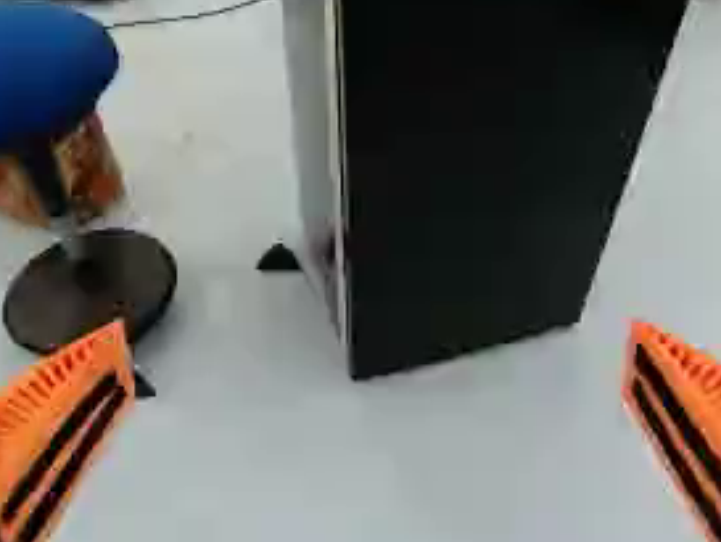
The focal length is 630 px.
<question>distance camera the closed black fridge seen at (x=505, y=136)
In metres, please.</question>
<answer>0.818 metres</answer>
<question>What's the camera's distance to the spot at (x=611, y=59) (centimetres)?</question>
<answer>77.6 centimetres</answer>
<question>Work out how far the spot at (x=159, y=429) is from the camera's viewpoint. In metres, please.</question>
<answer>1.081 metres</answer>
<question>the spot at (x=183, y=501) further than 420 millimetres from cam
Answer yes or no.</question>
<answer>Yes</answer>
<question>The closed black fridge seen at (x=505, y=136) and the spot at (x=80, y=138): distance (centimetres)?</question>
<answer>90.6 centimetres</answer>
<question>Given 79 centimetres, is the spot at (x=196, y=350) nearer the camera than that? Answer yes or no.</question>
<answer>No</answer>
